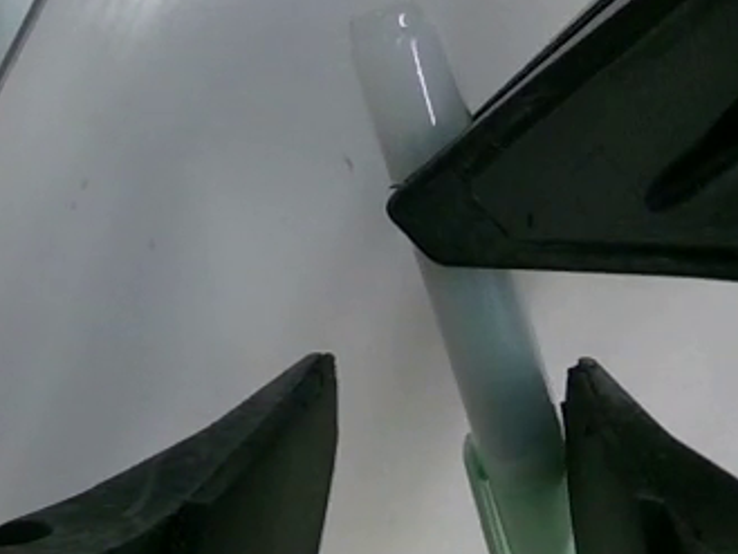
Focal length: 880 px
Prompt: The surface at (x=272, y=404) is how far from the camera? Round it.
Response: Estimated at 12 centimetres.

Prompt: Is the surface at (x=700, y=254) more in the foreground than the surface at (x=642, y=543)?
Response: No

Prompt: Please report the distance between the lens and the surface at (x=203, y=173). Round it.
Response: The camera is 30 centimetres from the surface at (x=203, y=173).

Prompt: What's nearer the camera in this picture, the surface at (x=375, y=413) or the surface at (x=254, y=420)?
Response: the surface at (x=254, y=420)

